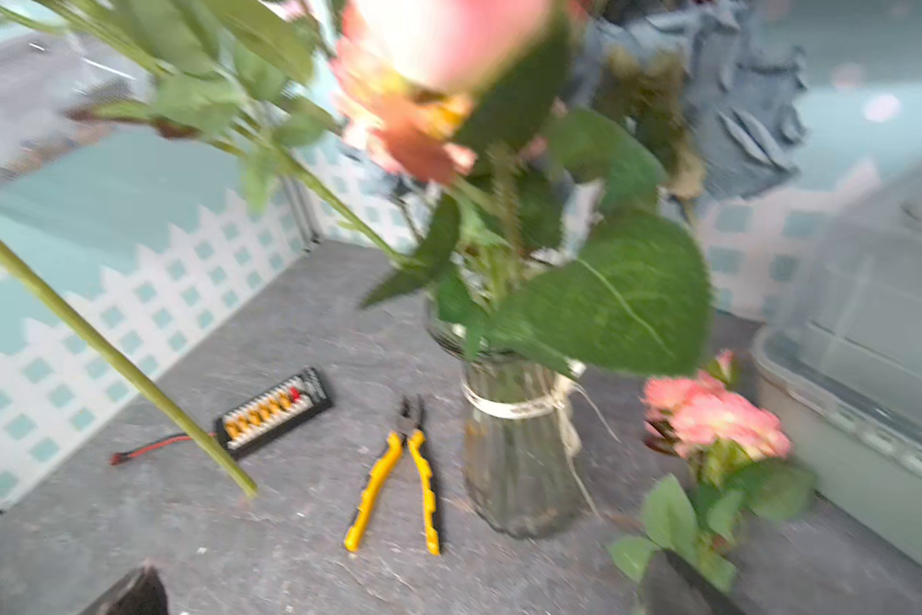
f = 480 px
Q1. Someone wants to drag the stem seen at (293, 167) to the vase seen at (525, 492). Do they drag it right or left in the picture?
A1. right

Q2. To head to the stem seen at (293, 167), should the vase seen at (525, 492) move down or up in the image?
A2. up

